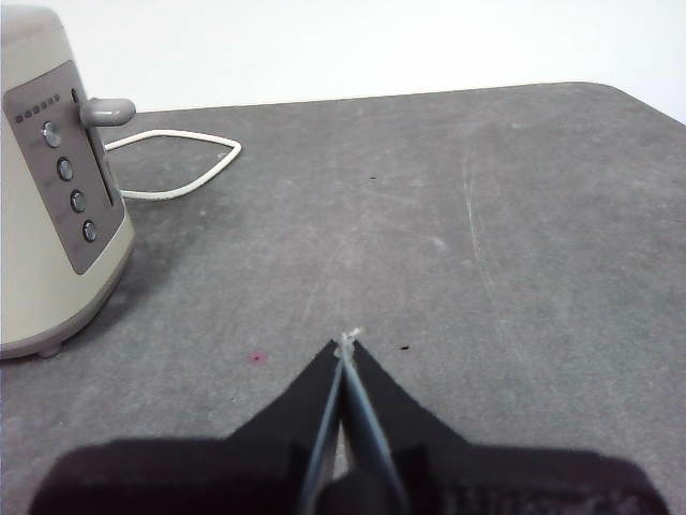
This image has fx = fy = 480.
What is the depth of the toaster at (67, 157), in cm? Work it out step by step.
Actual size: about 18.2 cm
Edges: (66, 338), (68, 42)
Size in pixels = sqrt((68 - 66)^2 + (338 - 42)^2) = 296 px
Distance from the camera = focal length * actual size / size in pixels = 480 * 18.2 / 296 = 29.5 cm
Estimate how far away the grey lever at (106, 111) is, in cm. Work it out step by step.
Actual size: about 1.6 cm
Edges: (106, 99), (108, 125)
Size in pixels = sqrt((108 - 106)^2 + (125 - 99)^2) = 26 px
Distance from the camera = focal length * actual size / size in pixels = 480 * 1.6 / 26 = 29.5 cm
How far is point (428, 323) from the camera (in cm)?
31.1
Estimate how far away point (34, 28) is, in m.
0.261
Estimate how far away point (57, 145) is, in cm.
27.6
